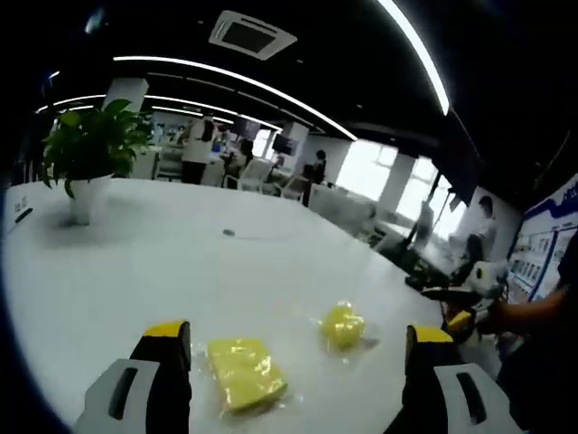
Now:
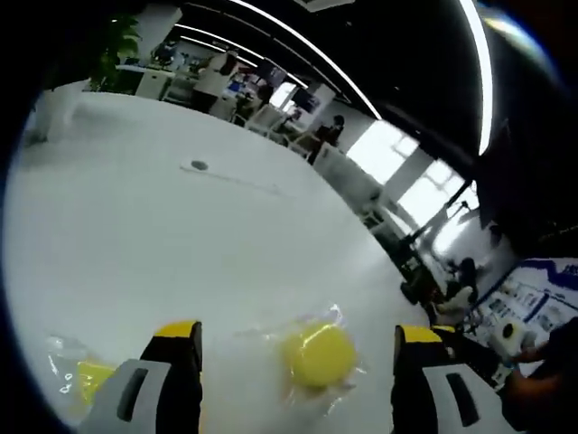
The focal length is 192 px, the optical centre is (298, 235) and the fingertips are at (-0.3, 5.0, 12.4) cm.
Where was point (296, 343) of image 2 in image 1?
[327, 321]
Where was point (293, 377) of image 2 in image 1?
[330, 343]
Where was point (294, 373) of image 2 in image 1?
[329, 338]
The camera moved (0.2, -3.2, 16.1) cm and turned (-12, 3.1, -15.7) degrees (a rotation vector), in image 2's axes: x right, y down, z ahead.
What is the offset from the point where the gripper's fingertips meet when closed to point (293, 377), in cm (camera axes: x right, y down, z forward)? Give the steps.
In image 1: (330, 343)
Lens distortion: too large to triangulate
Depth by eye ~ 16.3 cm
Right of the camera ~ -0.5 cm
Down from the camera ~ 15.0 cm
From the fingertips = (right, down, depth) - fingertips = (-0.5, 15.0, 16.3) - (-0.3, 5.0, 12.4) = (-0.2, 10.0, 3.9) cm
Between the fingers? no
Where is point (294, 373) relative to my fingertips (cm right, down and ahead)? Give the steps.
In image 1: (329, 338)
Lens distortion: too large to triangulate
Depth by eye ~ 15.7 cm
Right of the camera ~ -0.4 cm
Down from the camera ~ 13.9 cm
From the fingertips = (right, down, depth) - fingertips = (-0.4, 13.9, 15.7) - (-0.3, 5.0, 12.4) = (-0.1, 8.9, 3.3) cm
Between the fingers? no
